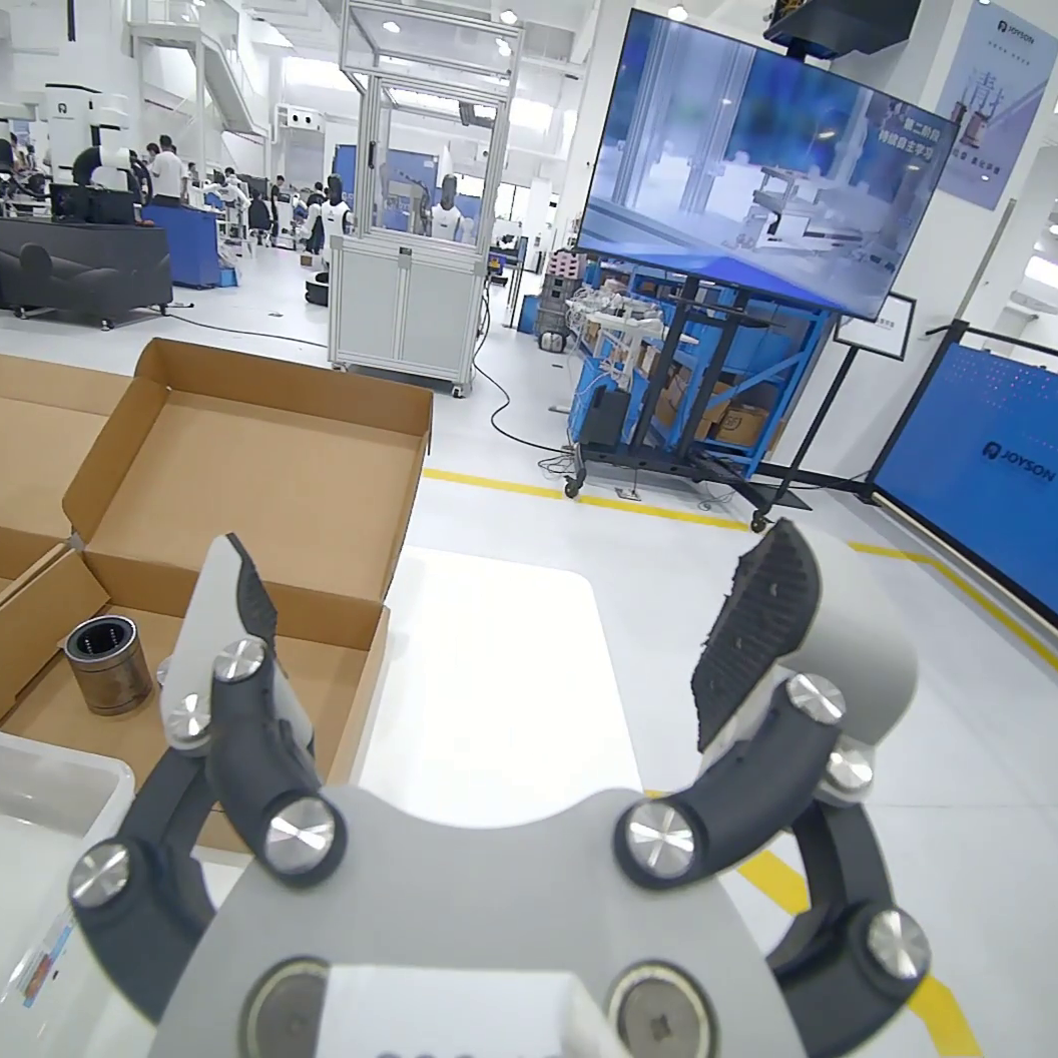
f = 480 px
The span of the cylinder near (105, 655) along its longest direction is 9 centimetres.
